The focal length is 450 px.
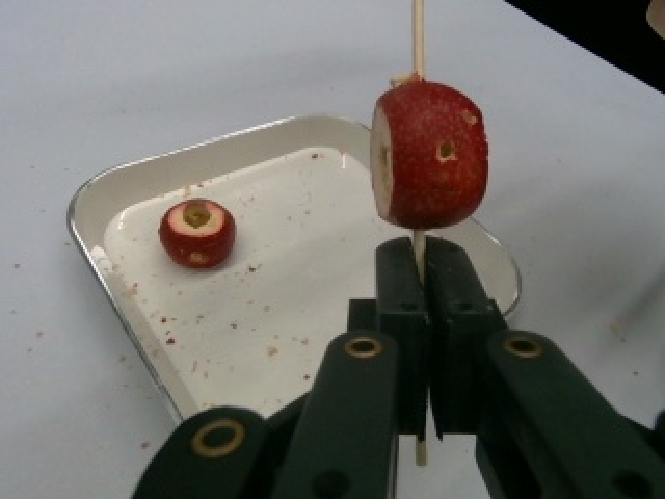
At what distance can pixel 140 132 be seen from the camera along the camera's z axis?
24.9 cm

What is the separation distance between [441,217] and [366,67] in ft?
0.944

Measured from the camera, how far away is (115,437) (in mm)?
149

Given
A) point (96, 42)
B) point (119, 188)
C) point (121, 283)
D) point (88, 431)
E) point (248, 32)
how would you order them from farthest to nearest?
point (248, 32) → point (96, 42) → point (119, 188) → point (121, 283) → point (88, 431)

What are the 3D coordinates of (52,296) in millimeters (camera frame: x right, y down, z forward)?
(-105, 18, 179)

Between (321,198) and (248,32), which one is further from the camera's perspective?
(248,32)

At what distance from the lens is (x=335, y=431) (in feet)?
0.173

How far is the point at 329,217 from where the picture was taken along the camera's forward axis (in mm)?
222

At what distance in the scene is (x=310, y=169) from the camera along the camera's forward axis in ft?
0.800

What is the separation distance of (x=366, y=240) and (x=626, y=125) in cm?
26.6

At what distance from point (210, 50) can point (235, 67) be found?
26 mm

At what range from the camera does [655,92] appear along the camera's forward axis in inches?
15.31

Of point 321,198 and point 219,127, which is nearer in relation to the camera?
point 321,198

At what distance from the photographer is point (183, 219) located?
0.610ft

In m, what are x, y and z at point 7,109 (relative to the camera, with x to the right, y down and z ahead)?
(-0.167, -0.072, 0.246)

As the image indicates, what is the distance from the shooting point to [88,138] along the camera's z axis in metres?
0.241

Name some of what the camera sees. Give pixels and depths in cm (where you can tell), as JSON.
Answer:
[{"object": "tray", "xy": [94, 196], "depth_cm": 19.5}, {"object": "skewer", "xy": [418, 40]}, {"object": "threaded fruit", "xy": [429, 154], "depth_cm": 7.3}]

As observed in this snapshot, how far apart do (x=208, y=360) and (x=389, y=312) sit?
111 mm
